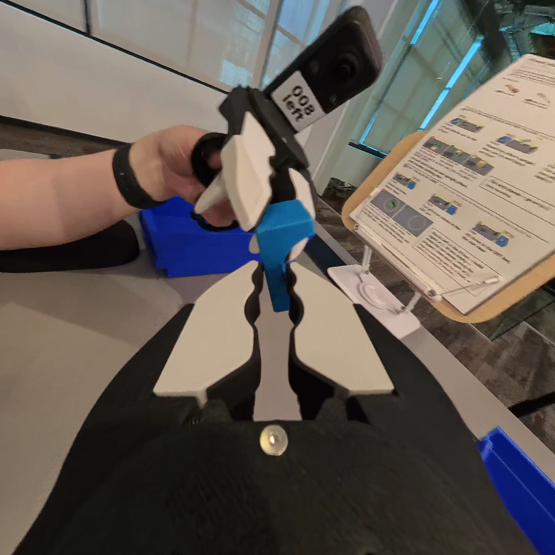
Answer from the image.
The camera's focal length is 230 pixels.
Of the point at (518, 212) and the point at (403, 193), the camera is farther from the point at (403, 193).
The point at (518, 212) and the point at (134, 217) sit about 667 millimeters from each other.
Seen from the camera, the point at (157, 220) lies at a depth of 482 millimeters.
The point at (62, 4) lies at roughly 1657 millimeters from the camera.
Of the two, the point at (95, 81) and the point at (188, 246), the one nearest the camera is the point at (188, 246).
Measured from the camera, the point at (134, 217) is 470 millimeters away.
